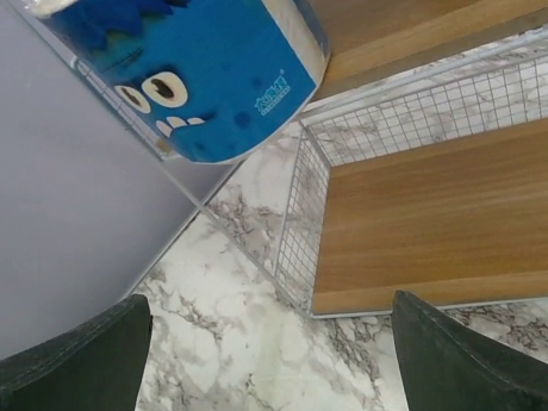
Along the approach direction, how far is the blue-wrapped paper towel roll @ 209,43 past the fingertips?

0.11 meters.

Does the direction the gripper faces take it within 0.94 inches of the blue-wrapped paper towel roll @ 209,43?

No.

